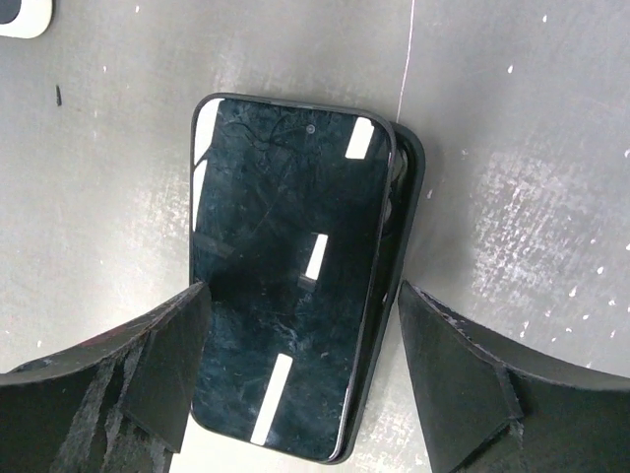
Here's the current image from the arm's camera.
What's the z-distance of the point at (377, 120) from the camera in centimetres? 12.0 cm
Guess how far the point at (87, 28) is from the lens. Answer in centimetres. 15.5 cm
Length of the straight line joining the point at (87, 28) and the point at (281, 430) in centimetres? 18.3 cm
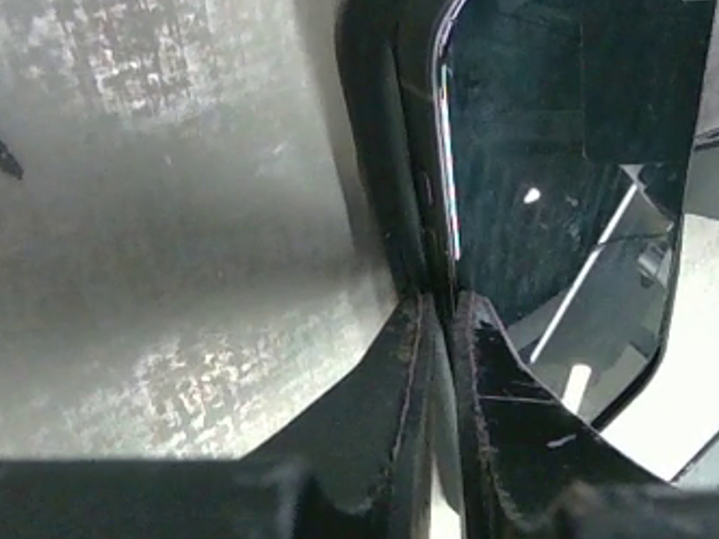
What's the z-distance of the point at (263, 85) from the camera in centimetres? 11.7 cm
Guess how far the point at (358, 219) is from the lens. Answer in centimetres. 14.2 cm
Length of the straight line joining the point at (488, 468) and the point at (412, 327) in centimetres? 5.0 cm
